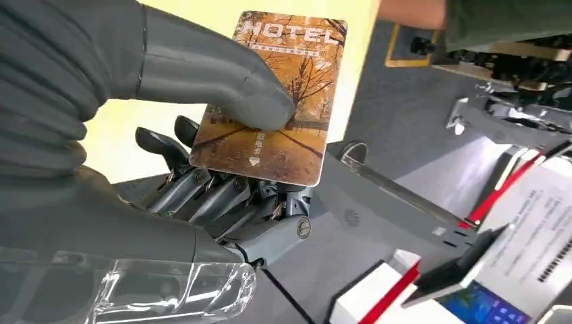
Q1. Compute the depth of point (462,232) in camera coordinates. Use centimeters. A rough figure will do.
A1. The estimated depth of point (462,232) from the camera is 117 cm.

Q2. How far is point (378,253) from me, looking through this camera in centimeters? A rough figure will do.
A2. From the viewpoint of this photo, point (378,253) is 363 cm away.

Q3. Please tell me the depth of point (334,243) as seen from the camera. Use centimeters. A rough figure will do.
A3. The z-distance from the camera to point (334,243) is 270 cm.

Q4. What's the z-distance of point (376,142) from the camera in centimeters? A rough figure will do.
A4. The range from the camera to point (376,142) is 229 cm.

